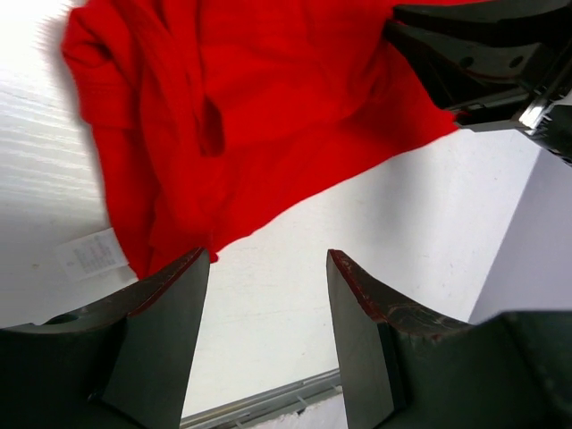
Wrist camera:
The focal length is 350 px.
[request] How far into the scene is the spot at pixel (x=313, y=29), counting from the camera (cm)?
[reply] ~21 centimetres
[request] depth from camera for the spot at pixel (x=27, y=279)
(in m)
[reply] ~0.18 metres
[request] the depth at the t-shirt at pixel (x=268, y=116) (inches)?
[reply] ~8 inches
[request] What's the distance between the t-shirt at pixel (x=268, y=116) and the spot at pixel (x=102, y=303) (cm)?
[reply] ~15 centimetres
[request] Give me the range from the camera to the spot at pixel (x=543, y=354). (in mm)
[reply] ~32 millimetres
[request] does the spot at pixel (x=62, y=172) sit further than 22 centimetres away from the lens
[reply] No
